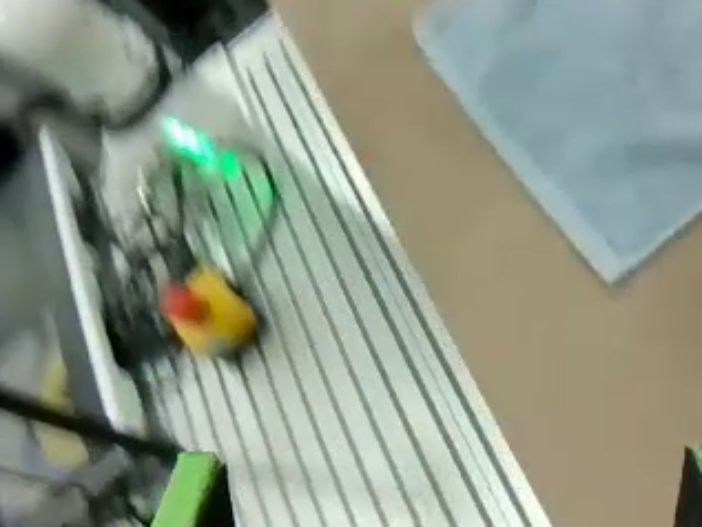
Query: Please report the distance between the lens and point column 368, row 169.
Result: around 69 centimetres
Query: what depth is point column 359, row 412 at
Result: around 76 centimetres
Query: I need to know which is nearer the camera, point column 342, row 266 or point column 497, row 461.
Result: point column 497, row 461
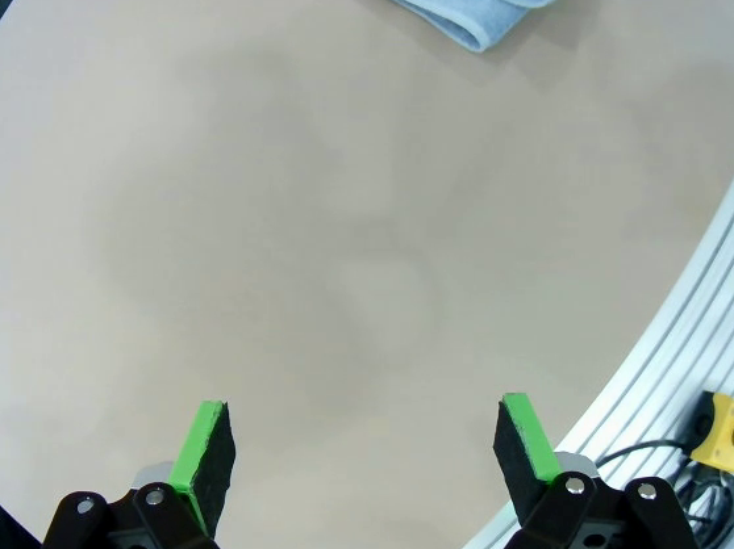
Query: Please report the distance between the lens and point column 151, row 258.
Result: around 31 centimetres
Query: what depth is point column 428, row 371 at
Result: around 31 centimetres
Query: I need to know which is nearer the camera, point column 478, row 16 or point column 226, row 339.
Result: point column 478, row 16
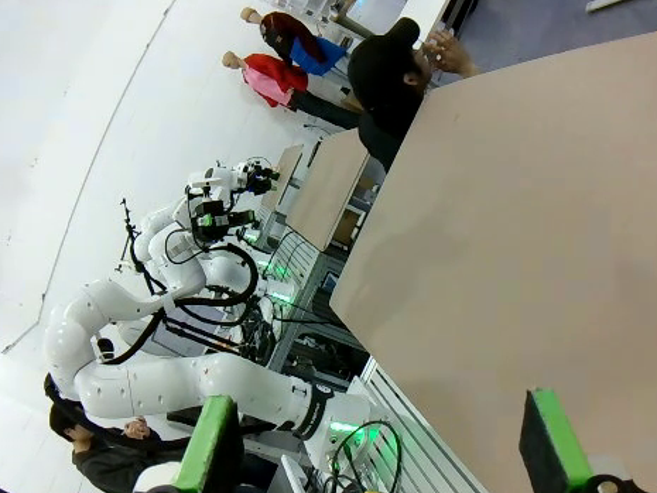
Query: Please report the distance between the lens and point column 522, row 3.
Result: around 301 centimetres
Query: what depth is point column 656, row 430 at
Result: around 35 centimetres
Query: I need to know which is nearer the camera, point column 513, row 318 or point column 229, row 33.
Result: point column 513, row 318
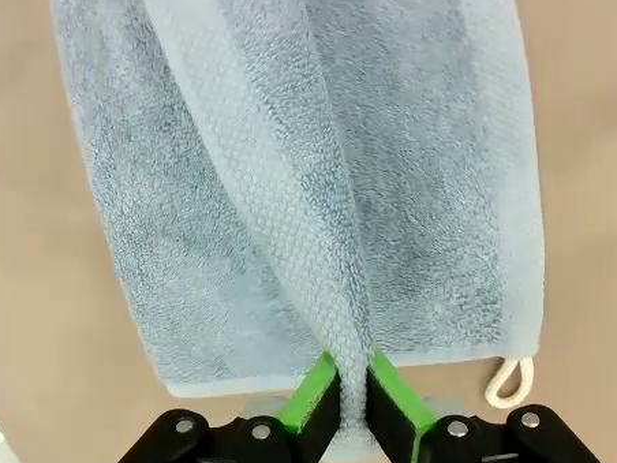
Query: Please report the distance between the lens and point column 411, row 165.
Result: around 18 centimetres
Query: what depth is point column 191, row 167 at
Result: around 20 centimetres
Query: I need to know which is nearer the camera, point column 575, row 146 or point column 277, row 320.
Result: point column 575, row 146
